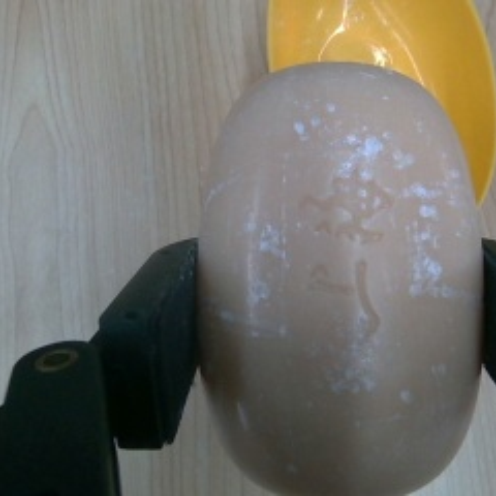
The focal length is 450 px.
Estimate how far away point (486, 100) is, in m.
0.169
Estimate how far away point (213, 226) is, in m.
0.080
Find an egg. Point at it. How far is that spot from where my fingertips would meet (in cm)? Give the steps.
Where the fingertips would meet: at (336, 273), depth ~ 11.2 cm
Egg: at (339, 240), depth ~ 7.2 cm
Ahead = object depth - fingertip depth = 7.2 - 11.2 = -4.0 cm
Right of the fingertips ~ -0.3 cm
Down from the fingertips ~ -0.8 cm
Distance = sqrt(ahead**2 + right**2 + down**2) = sqrt((-4.0)**2 + (-0.3)**2 + (-0.8)**2) = 4.1 cm
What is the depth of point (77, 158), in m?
0.205
